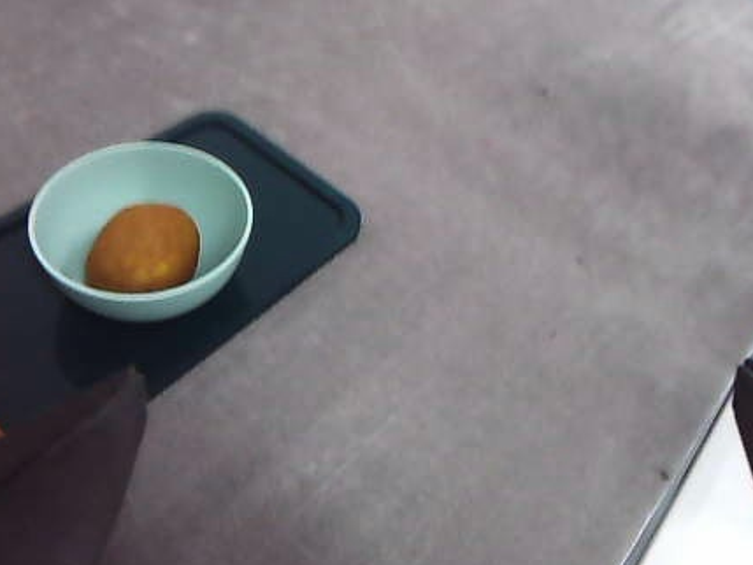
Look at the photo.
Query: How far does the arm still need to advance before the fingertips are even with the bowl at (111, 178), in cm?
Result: 36.9 cm
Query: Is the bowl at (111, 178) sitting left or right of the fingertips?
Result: left
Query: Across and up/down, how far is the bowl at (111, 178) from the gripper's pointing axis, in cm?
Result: 20.9 cm left and 9.4 cm down
